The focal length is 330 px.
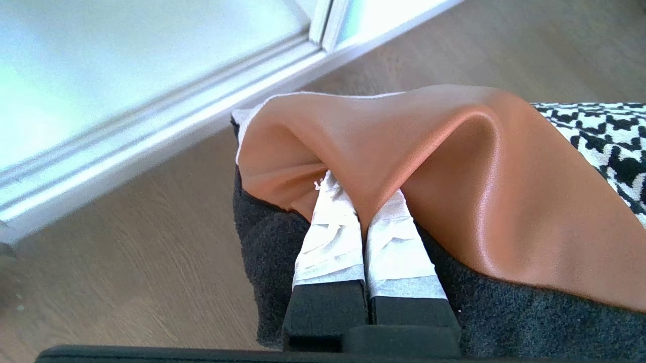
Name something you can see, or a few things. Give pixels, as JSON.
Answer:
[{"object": "wood floor", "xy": [126, 261]}]

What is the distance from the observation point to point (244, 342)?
63.4 cm
